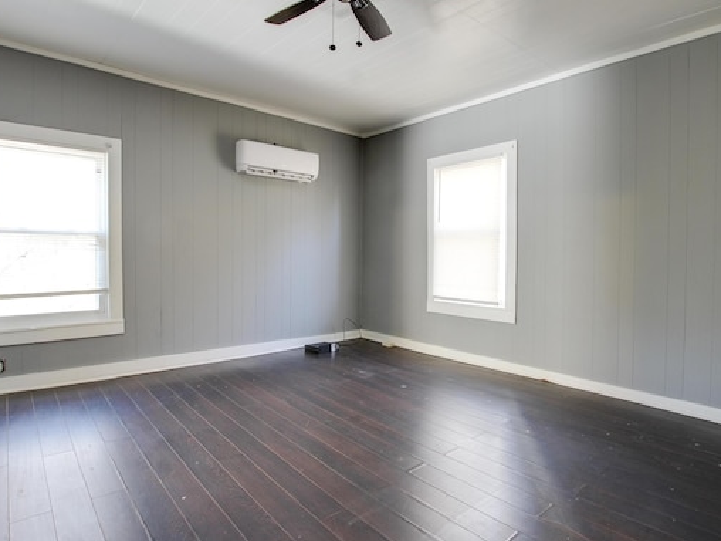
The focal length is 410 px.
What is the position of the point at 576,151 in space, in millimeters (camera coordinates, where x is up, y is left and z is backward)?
(1030, -1872, -3542)

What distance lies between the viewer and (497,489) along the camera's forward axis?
6.63 feet

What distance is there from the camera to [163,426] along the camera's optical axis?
2.72 metres

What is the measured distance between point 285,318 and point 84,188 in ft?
7.78

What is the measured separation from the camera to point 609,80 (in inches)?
131

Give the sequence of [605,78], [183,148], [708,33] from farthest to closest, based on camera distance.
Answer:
[183,148], [605,78], [708,33]

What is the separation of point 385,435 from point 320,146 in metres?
3.71

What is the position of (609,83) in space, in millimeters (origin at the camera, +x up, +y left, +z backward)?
(1520, -2023, -3320)

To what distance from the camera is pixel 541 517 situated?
1800 millimetres

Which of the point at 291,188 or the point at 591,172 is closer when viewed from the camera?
the point at 591,172

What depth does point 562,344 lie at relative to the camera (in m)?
3.65

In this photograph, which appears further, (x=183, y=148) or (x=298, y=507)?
(x=183, y=148)

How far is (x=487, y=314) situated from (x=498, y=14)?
2629 mm

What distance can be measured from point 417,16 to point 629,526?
306cm

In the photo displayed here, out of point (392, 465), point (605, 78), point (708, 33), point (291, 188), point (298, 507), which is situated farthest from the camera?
point (291, 188)

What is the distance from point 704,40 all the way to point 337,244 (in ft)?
12.9

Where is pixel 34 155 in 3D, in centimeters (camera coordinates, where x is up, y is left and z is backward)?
(94, 267, -343)

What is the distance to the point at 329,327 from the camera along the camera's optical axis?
17.6 ft

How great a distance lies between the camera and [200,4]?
8.86 feet

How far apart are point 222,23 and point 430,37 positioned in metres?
1.49

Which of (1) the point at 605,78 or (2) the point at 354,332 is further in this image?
(2) the point at 354,332

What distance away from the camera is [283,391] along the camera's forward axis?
346 cm

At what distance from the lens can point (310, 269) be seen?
5.13 metres
